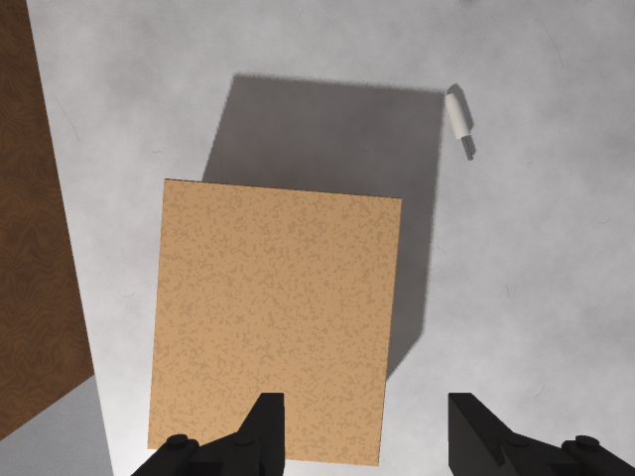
Question: What's farther from the viewpoint: the box at x=274, y=314 or the plug at x=458, y=122?
Answer: I'd go with the plug.

Question: Report the depth value at pixel x=614, y=135. [centimetres] Roughly is fine.
Answer: 31 cm from the camera.

Question: How distant is the plug at x=458, y=122 from the box at x=274, y=314? [centimetres] Roughly is fine.
Answer: 19 cm or so.

Question: Determine whether pixel x=58, y=380 or pixel x=263, y=398 is closer to the camera.
Answer: Looks like pixel x=263, y=398.

Question: Of pixel x=548, y=394 and pixel x=39, y=191, which is a longer way from the camera?
Answer: That would be pixel x=39, y=191.

Question: Camera distance of pixel x=561, y=421? [centimetres] Roughly is fine.
Answer: The depth is 32 cm.

